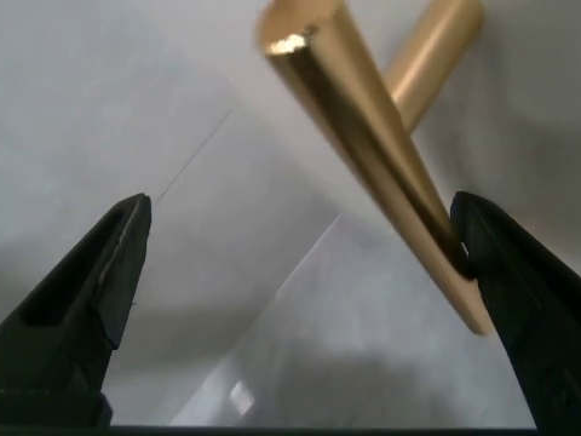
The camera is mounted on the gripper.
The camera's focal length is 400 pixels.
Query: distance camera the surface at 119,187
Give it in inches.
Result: 22.4
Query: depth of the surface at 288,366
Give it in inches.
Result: 34.0
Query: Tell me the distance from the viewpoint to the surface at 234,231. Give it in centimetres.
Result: 74.3
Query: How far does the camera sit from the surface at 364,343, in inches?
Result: 30.4
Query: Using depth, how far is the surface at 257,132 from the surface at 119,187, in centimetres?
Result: 23.7
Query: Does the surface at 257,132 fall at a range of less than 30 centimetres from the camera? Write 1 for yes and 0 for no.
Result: 0
